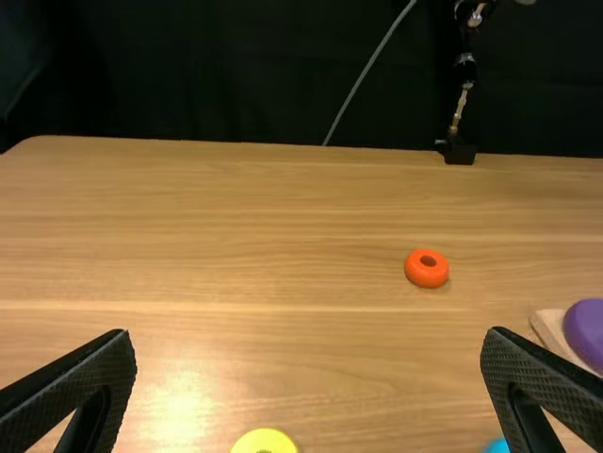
Of the surface at 30,389 and the surface at 208,396, nearest the camera position is the surface at 30,389.
The 3D distance between the surface at 437,139 and the surface at 168,220 comes to 45.0 centimetres.
Seen from the camera, the surface at 240,183 lies at a depth of 50.3 centimetres.
Of the surface at 168,220 and the surface at 350,365, the more remote from the camera is the surface at 168,220.
The segment joining the surface at 30,389 and the surface at 240,183 has a length of 45.2 centimetres.
